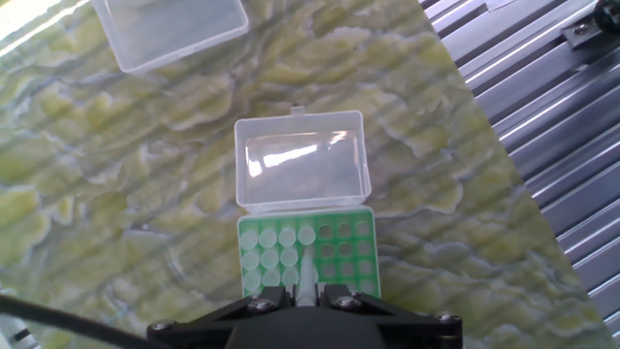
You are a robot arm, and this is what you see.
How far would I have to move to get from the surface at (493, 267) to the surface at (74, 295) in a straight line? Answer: About 508 millimetres.
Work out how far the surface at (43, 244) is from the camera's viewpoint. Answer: I'd estimate 528 millimetres.
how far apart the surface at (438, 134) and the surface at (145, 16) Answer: About 372 millimetres apart.
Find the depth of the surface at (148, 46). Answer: 519 millimetres, roughly.
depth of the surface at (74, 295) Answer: It's 530 millimetres away.
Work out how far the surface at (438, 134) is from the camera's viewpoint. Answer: It's 528 millimetres away.
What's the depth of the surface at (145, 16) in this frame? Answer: Approximately 514 millimetres.
